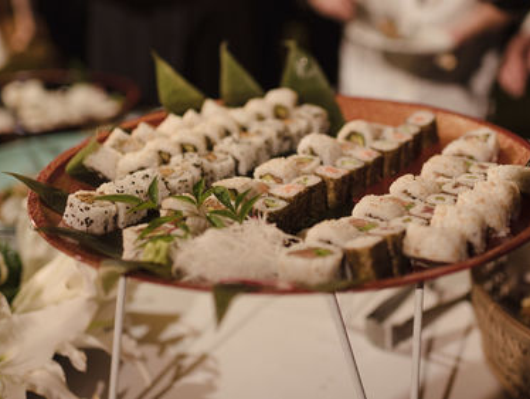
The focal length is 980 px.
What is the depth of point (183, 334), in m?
0.856
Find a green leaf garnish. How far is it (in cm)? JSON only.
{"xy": [311, 84], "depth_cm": 94.8}
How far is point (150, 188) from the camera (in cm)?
73.6
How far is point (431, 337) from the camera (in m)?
0.848
